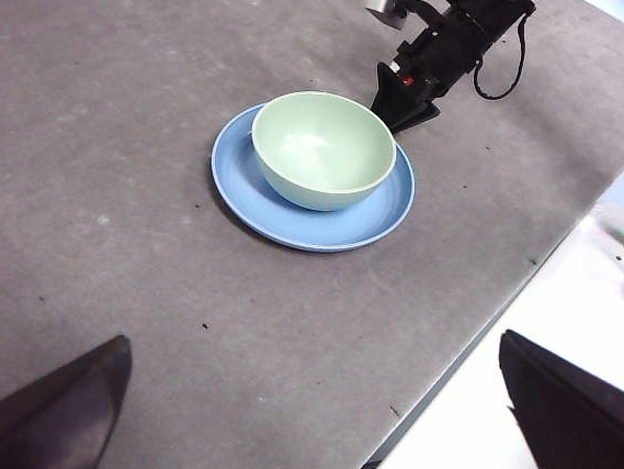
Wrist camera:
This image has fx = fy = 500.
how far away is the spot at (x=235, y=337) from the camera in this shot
About 38.9 centimetres
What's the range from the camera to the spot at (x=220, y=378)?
About 36.8 centimetres
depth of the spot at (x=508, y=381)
About 11.6 centimetres
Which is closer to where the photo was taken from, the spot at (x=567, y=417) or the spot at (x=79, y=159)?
The spot at (x=567, y=417)
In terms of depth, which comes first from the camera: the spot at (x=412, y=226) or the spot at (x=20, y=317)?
The spot at (x=20, y=317)
